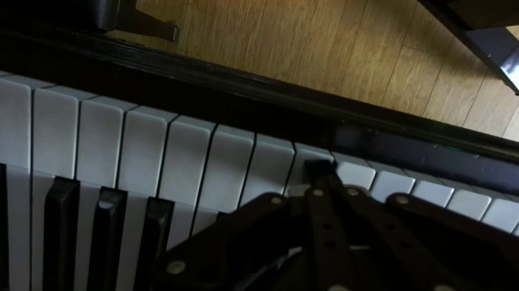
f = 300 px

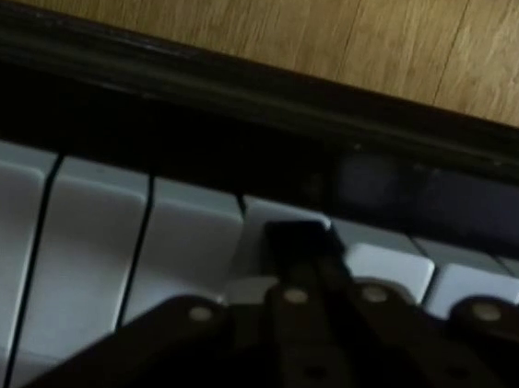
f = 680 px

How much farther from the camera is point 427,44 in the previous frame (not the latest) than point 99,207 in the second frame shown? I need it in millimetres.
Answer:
703
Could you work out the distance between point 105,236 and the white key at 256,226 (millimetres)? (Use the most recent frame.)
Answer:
36
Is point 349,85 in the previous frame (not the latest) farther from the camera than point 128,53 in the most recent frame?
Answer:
yes
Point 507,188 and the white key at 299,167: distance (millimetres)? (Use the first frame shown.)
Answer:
139
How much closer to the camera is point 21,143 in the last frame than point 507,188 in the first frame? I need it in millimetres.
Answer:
26
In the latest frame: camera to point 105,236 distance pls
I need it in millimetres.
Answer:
155
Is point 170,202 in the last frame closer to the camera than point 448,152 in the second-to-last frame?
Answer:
yes
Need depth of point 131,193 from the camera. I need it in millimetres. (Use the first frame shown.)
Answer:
171
